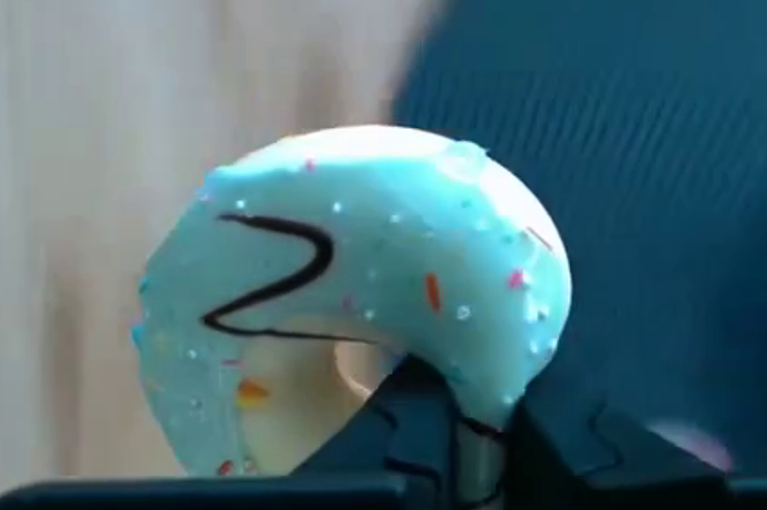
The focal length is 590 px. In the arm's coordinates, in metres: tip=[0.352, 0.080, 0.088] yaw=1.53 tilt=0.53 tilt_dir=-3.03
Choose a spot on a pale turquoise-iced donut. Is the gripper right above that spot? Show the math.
Pale turquoise-iced donut: pixel (353, 295)
Going straight down, the gripper lands at: (472, 352)
Offset right in the image ≈ -0.017 m
Offset up in the image ≈ 0.008 m
Image right, in the arm's axes = (cos(yaw), sin(yaw)) = (cos(1.53), sin(1.53)) = (0.041, 0.999)
Image up, in the arm's axes = (-sin(yaw), cos(yaw)) = (-0.999, 0.041)
Move = offset right · image right + offset up · image up = -0.017 · (0.041, 0.999) + 0.008 · (-0.999, 0.041) = (-0.009, -0.017) m
Goal = tip + move = (0.352, 0.080) + (-0.009, -0.017) = (0.343, 0.063) m
Distance to move = √((-0.009)² + (-0.017)²) = 0.019 m
Lined up (within 0.02 m)? 0.019 < 0.02, so yes
